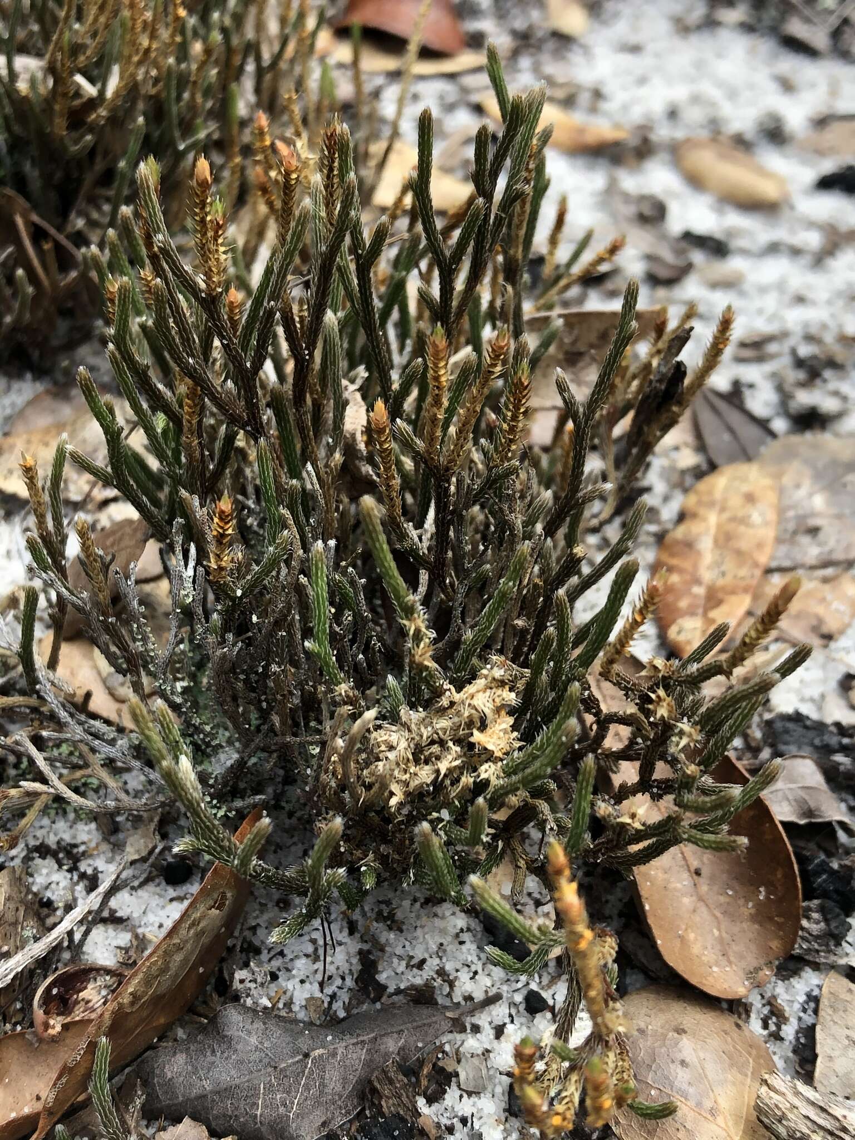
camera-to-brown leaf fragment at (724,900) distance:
7.5 inches
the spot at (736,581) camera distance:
8.9 inches
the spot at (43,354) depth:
9.7 inches
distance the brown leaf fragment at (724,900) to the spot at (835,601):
2.4 inches
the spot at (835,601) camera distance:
9.0 inches
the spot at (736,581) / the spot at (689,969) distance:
2.6 inches
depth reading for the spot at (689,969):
7.3 inches
